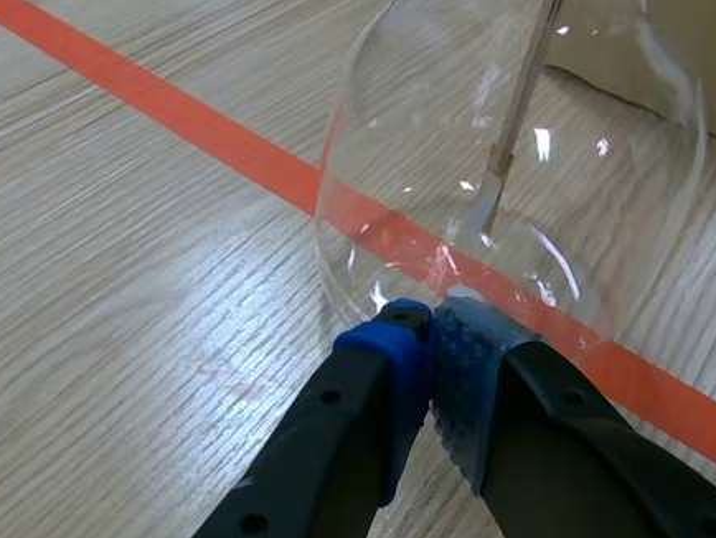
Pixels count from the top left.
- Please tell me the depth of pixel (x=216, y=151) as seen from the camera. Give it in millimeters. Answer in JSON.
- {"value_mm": 243}
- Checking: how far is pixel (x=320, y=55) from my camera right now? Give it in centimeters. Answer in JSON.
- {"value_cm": 28.7}
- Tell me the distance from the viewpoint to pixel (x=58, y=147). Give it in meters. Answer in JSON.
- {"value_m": 0.238}
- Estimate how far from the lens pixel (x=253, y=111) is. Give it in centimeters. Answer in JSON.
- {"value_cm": 25.9}
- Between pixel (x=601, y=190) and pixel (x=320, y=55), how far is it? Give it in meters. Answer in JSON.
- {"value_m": 0.132}
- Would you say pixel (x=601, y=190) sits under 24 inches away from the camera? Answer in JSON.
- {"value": true}
